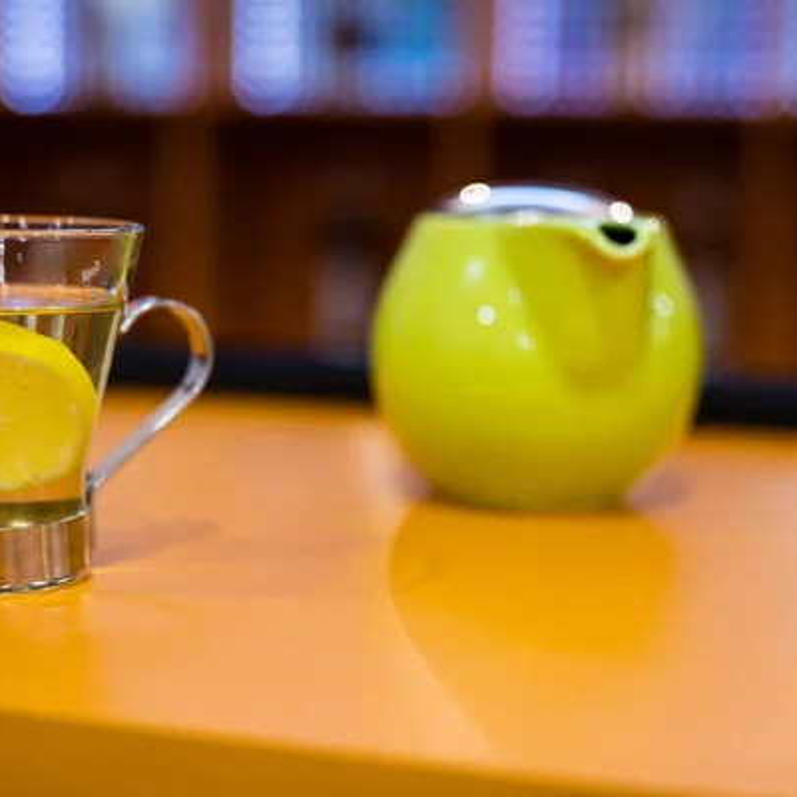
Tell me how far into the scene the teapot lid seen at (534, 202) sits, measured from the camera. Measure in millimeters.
719 millimeters.
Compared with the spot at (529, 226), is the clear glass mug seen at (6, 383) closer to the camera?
Yes
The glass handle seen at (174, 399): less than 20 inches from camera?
No
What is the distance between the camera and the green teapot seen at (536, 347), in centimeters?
Around 71.6 centimeters.
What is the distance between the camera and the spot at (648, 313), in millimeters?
Estimated at 728 millimeters.
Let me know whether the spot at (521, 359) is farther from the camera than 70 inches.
No
